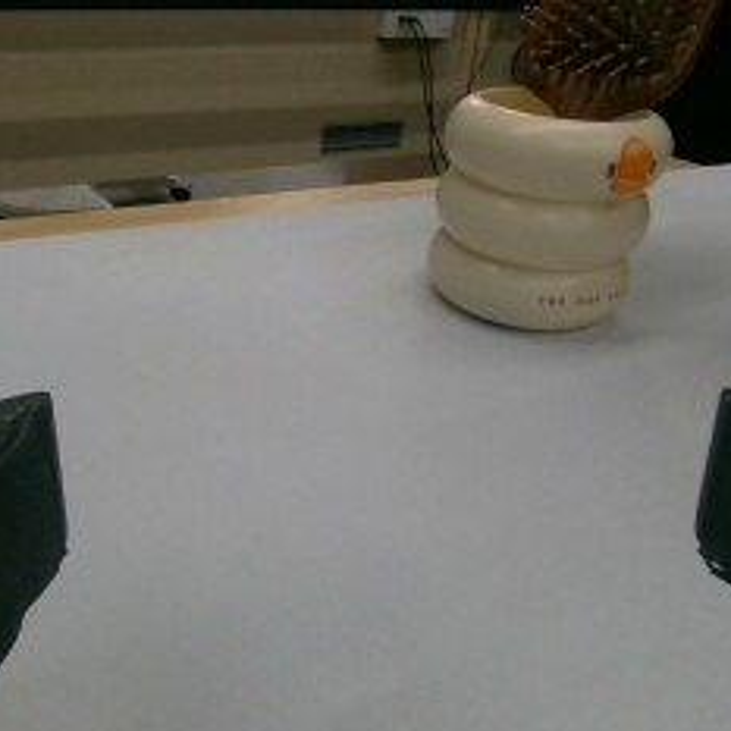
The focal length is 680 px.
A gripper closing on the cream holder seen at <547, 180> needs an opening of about 0.10 m.
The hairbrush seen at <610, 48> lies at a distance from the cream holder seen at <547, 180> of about 0.07 m.
